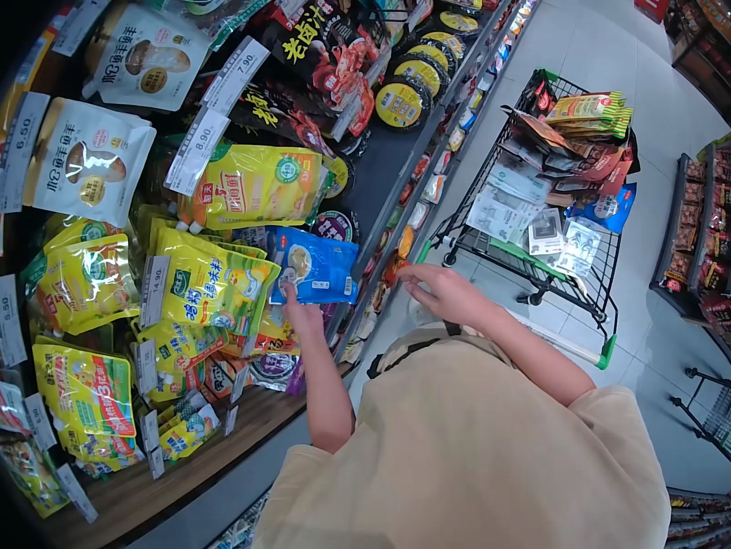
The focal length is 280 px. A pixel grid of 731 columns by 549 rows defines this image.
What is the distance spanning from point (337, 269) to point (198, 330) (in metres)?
0.347

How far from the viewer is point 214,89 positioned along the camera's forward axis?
9.12 inches

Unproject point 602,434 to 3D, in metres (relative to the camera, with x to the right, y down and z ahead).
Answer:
(0.253, 0.176, 0.183)

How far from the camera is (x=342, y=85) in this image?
451 mm

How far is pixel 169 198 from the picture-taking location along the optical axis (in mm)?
408

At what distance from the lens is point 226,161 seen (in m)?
0.362

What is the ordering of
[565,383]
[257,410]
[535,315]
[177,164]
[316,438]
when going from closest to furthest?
[177,164] → [565,383] → [316,438] → [257,410] → [535,315]

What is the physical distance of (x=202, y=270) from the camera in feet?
1.212

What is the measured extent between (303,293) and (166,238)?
1.109ft

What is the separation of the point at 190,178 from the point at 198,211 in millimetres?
134

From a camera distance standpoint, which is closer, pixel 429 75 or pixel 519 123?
pixel 519 123

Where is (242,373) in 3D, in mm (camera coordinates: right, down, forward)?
(-296, 230, 591)

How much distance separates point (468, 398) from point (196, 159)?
42.2 centimetres

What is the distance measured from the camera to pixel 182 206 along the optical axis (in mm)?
364

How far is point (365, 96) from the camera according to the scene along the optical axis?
706mm

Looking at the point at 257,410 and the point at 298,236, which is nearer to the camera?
the point at 298,236

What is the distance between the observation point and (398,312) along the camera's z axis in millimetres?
1583

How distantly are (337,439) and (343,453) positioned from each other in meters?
0.151

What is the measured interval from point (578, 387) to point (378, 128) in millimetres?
985

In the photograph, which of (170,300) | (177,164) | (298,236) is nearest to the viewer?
(177,164)

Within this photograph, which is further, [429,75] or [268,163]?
[429,75]

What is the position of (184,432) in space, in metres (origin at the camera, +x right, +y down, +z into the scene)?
(-0.438, 0.359, 0.479)

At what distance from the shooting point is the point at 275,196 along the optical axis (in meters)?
0.430
